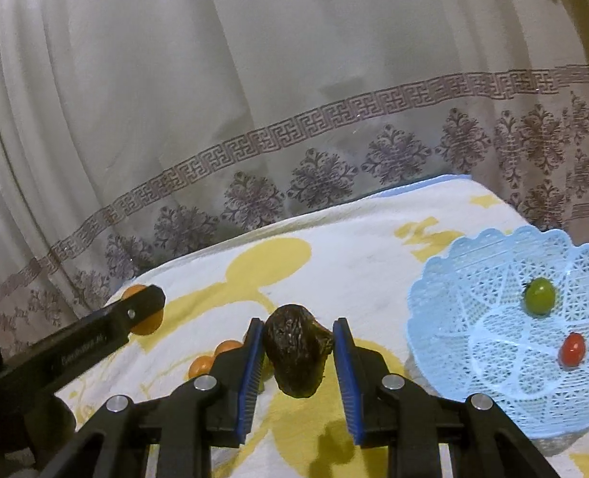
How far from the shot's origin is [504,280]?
0.783 feet

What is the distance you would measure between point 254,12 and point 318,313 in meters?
0.509

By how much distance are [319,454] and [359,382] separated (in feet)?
0.575

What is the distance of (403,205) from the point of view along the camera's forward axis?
43.7 cm

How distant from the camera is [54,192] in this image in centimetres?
48.8

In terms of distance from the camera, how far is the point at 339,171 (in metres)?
0.569

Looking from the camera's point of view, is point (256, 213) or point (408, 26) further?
point (256, 213)

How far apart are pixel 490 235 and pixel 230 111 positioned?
0.473m

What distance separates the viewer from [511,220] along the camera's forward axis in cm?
31.7

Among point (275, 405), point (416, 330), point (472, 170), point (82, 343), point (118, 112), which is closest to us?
point (82, 343)

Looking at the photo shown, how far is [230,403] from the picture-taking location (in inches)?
2.78

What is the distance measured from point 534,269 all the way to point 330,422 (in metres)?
0.247

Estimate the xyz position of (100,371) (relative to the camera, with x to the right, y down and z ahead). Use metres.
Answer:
(-0.313, 0.208, 0.361)

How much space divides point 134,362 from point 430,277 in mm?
404

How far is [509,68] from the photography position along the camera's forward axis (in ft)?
1.138

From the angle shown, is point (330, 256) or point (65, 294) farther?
point (65, 294)

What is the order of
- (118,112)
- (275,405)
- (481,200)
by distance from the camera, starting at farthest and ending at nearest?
(118,112)
(481,200)
(275,405)

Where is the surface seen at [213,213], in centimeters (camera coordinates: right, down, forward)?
(-17.1, -5.4, 60.8)

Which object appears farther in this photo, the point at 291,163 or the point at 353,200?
the point at 353,200

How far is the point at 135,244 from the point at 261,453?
23.49 inches

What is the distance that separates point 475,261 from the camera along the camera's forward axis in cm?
24.9

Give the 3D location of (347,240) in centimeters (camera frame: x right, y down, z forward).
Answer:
(7.9, 0.2, 43.7)

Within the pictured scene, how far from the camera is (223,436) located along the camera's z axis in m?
0.062
